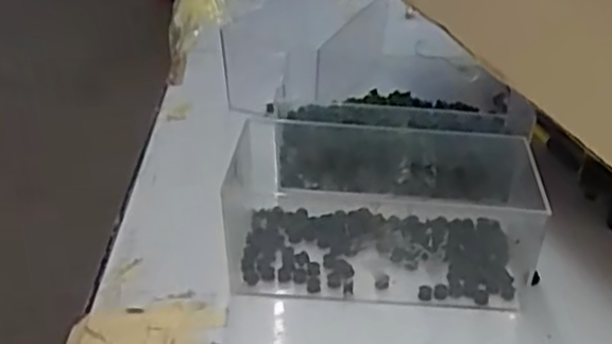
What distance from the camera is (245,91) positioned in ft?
2.134

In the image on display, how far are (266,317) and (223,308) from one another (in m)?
0.026

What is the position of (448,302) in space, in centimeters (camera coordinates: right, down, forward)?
(8.4, 7.7, 42.6)

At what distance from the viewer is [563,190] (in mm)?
538

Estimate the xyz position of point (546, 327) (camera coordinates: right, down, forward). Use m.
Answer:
(0.137, 0.089, 0.407)

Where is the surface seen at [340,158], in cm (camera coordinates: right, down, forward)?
(2.4, -0.9, 51.2)

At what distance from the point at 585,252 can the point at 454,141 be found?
118mm

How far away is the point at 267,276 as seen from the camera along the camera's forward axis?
1.457ft

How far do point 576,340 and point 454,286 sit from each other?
76mm

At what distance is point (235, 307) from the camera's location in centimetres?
42.5

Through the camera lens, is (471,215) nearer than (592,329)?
No

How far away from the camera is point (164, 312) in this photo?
1.380 ft

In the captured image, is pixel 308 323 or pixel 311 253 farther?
pixel 311 253

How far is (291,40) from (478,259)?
304 mm

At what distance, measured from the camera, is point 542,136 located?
598 mm

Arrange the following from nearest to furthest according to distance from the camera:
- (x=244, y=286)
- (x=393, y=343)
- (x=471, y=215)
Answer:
(x=393, y=343) → (x=244, y=286) → (x=471, y=215)

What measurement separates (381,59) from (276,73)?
10.9 centimetres

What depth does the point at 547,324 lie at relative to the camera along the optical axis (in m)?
0.409

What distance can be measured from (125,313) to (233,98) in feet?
0.863

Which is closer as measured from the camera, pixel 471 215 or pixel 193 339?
pixel 193 339

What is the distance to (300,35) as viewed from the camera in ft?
2.218

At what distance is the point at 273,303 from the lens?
1.396ft

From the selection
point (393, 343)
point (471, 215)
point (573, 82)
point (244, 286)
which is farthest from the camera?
point (573, 82)
